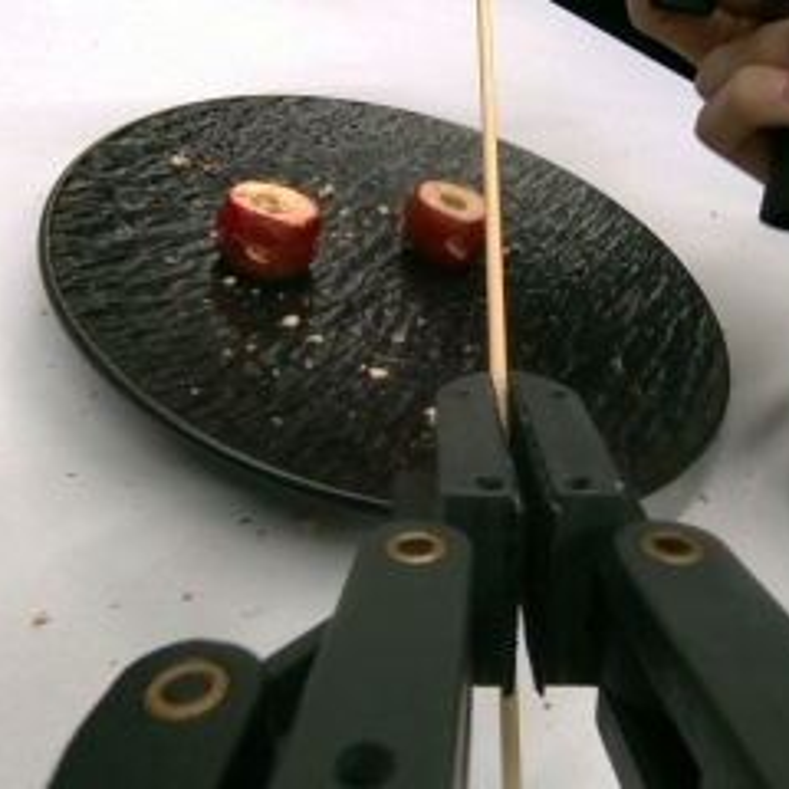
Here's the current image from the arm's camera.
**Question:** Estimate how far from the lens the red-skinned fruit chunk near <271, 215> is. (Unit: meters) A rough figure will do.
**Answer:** 0.20 meters or so.

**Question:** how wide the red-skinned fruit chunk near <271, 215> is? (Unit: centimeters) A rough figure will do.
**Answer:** I'd estimate 3 centimeters.

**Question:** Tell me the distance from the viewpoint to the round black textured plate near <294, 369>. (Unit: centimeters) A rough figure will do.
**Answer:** 19 centimeters or so.

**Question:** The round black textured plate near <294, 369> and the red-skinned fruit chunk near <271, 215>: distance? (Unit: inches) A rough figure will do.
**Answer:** My estimate is 2 inches.

